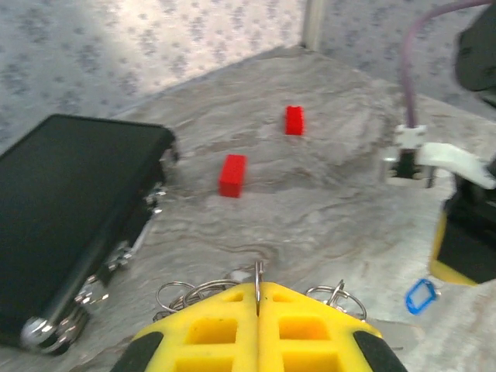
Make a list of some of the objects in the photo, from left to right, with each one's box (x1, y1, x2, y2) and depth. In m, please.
- black case: [0, 115, 178, 354]; 0.338 m
- metal key ring: [181, 279, 239, 308]; 0.337 m
- red block: [219, 154, 246, 198]; 0.425 m
- red block: [285, 106, 305, 136]; 0.534 m
- metal key ring: [305, 286, 367, 321]; 0.327 m
- metal key ring: [326, 280, 346, 307]; 0.320 m
- blue key tag: [405, 278, 439, 315]; 0.334 m

